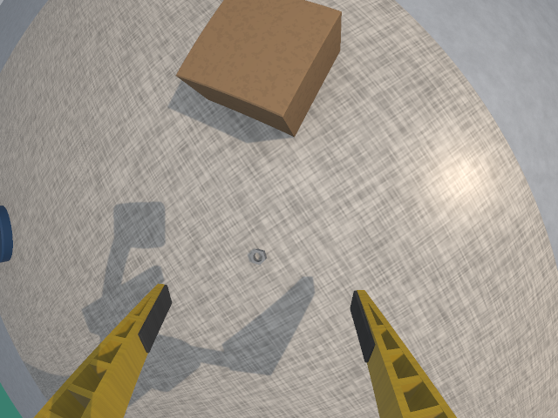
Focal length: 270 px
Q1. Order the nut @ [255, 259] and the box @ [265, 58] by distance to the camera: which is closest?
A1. The box.

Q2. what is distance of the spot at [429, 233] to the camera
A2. 16.3 cm.

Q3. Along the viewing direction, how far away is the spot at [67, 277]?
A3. 22.9 cm.

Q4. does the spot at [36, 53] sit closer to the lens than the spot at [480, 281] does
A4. No.

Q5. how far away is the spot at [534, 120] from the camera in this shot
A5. 60.9 cm.

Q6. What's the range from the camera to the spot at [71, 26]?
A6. 22.3 cm.

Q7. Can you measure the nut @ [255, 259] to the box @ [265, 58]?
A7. 12.8 cm.

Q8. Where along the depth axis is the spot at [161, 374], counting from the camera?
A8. 21.0 cm.

